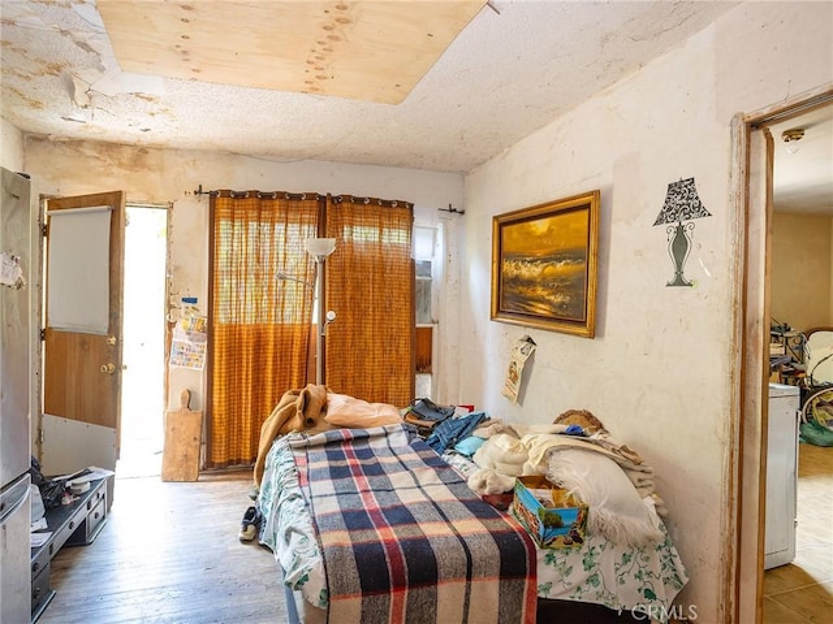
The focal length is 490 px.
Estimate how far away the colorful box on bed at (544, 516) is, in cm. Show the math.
Opposite edges: (511, 511), (587, 511)
True size ≈ 26.8 cm
Apparent size = 587 − 511 = 76 px
Depth = focal length × true size ÷ apparent size = 490 × 26.8 ÷ 76 = 172.8 cm
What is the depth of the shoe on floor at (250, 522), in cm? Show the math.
Opposite edges: (254, 505), (246, 543)
True size ≈ 22.5 cm
Apparent size = √((254 − 246)² + (543 − 505)²) = 39 px
Depth = focal length × true size ÷ apparent size = 490 × 22.5 ÷ 39 = 282.7 cm
